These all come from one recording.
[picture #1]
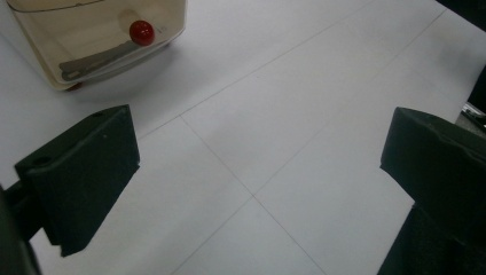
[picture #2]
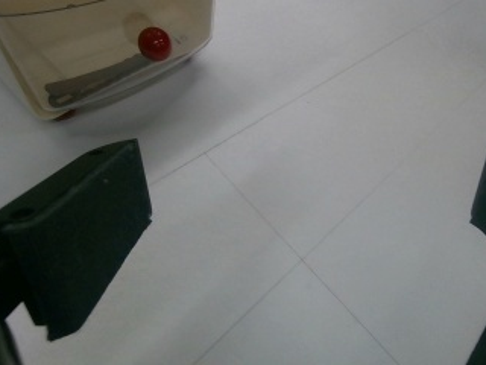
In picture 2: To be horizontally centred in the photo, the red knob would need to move right.
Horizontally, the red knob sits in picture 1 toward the left.
